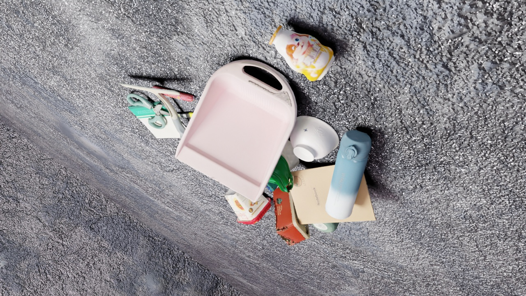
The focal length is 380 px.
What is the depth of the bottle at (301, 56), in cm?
63.4
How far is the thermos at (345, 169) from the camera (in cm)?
81.5
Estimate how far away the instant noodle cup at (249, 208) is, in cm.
127.7
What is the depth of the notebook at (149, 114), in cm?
120.5
